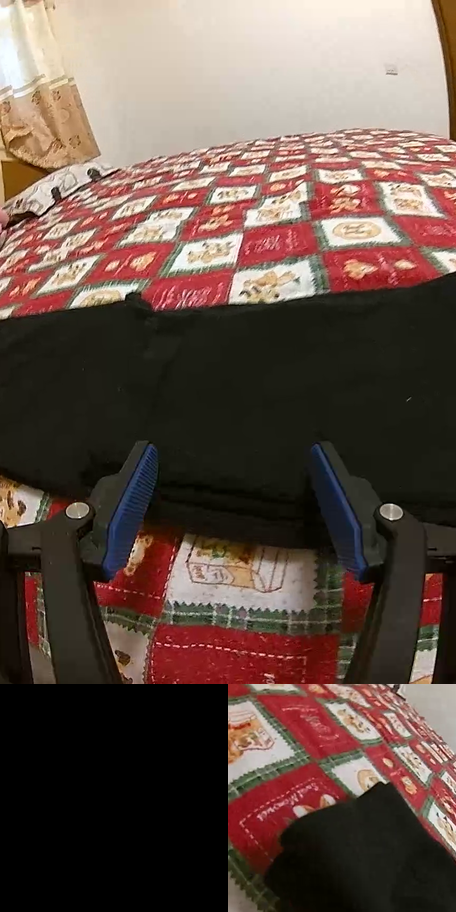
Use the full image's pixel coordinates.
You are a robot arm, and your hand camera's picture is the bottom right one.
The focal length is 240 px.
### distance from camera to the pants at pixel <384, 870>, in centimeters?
11.7

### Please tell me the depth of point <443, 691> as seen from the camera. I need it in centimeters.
190.2

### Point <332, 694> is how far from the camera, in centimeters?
34.4

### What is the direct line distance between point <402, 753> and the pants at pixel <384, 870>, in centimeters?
29.9

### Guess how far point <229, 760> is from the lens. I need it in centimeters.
13.5

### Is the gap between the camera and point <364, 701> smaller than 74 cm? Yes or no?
yes

